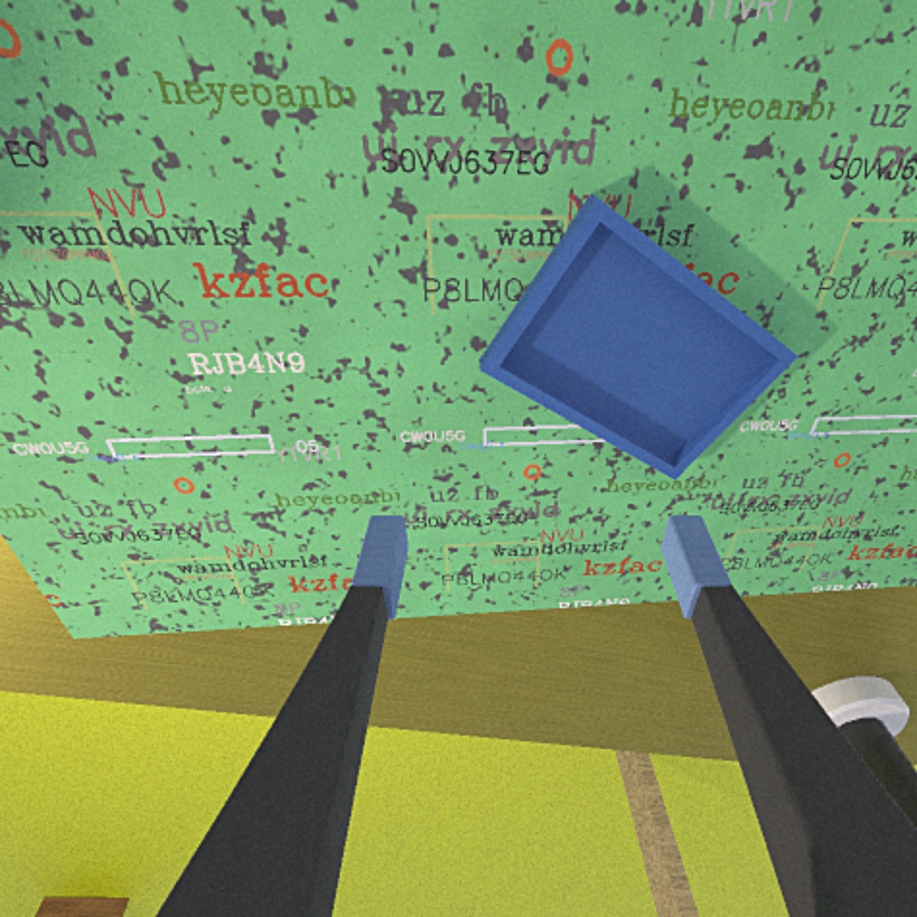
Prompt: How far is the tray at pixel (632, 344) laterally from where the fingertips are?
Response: 4.9 centimetres to the right

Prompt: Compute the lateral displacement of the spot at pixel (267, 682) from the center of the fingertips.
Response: 16.4 centimetres to the left

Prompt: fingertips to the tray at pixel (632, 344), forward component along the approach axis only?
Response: approx. 12.0 centimetres

